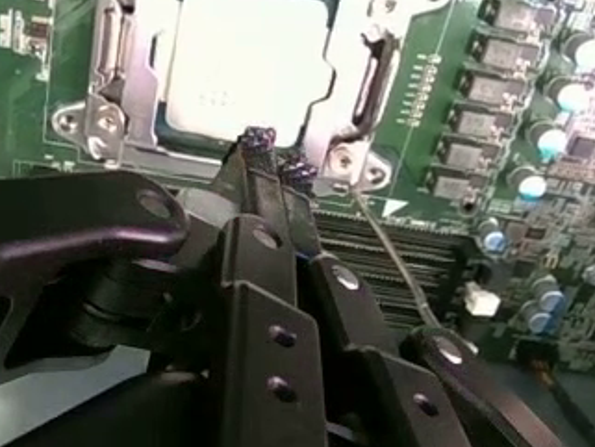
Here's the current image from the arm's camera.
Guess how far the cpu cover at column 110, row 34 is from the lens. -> About 195 millimetres.
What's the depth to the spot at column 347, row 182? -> About 226 millimetres.
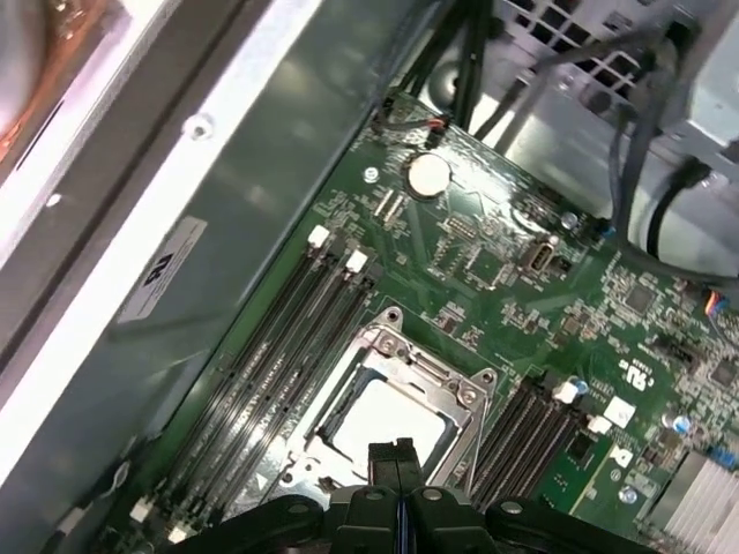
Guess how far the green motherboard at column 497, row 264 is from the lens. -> About 226 millimetres.
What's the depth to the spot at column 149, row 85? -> About 72 millimetres.
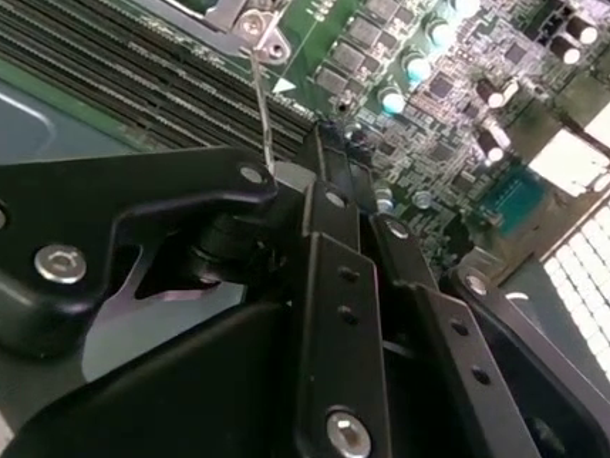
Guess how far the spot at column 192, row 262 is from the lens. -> About 107 millimetres.
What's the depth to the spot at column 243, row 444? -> About 66 millimetres.
